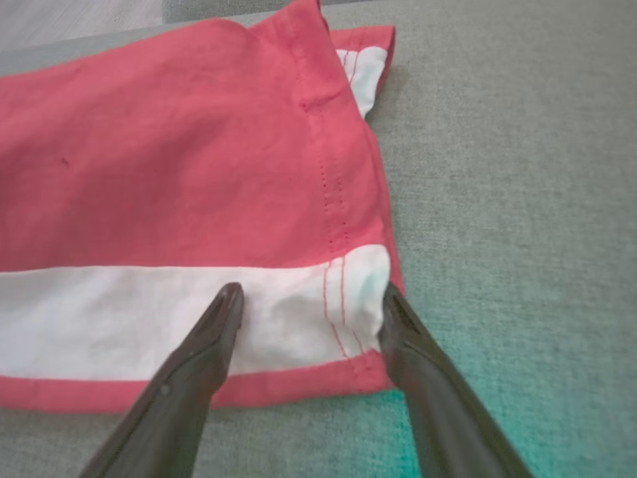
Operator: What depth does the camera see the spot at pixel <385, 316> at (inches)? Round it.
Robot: 4 in.
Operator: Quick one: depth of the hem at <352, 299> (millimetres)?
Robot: 97 mm.
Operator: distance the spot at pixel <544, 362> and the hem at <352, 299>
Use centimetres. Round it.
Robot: 6 cm.
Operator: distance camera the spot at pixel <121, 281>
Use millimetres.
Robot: 115 mm.
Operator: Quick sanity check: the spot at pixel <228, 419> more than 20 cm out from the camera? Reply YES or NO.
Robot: NO.
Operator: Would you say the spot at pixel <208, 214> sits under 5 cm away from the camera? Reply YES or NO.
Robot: NO.
